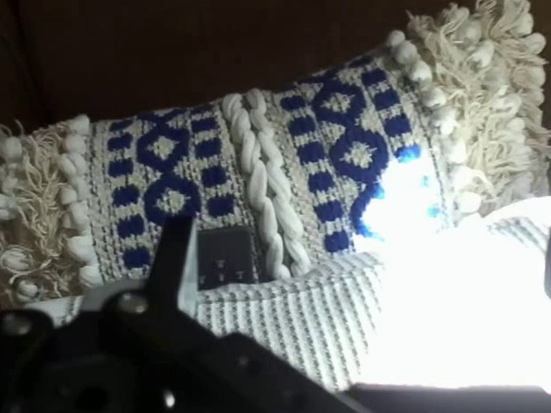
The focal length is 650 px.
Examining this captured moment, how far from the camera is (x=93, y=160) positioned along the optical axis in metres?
0.461

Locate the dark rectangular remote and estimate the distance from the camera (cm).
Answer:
(225, 256), 43.7 cm

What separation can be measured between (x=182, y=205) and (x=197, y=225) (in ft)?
0.059

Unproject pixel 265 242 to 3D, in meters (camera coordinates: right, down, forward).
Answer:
(-0.008, 0.025, 0.457)

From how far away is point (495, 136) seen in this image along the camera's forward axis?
47.9cm

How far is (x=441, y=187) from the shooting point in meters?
0.474

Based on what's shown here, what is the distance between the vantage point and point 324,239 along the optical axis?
1.523 feet

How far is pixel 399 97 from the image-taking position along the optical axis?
0.470 meters

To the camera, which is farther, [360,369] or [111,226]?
[111,226]

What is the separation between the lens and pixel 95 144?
1.536ft

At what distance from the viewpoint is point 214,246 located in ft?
1.432

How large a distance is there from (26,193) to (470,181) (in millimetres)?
316

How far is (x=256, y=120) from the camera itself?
469 millimetres

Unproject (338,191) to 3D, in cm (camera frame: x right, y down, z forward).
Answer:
(4.4, -1.1, 46.2)

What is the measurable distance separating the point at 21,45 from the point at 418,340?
1.363 ft

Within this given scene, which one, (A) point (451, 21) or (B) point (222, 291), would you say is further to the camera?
(A) point (451, 21)

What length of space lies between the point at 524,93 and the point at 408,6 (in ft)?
0.411

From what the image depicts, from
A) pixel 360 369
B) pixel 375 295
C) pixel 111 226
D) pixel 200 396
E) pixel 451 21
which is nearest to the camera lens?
pixel 200 396
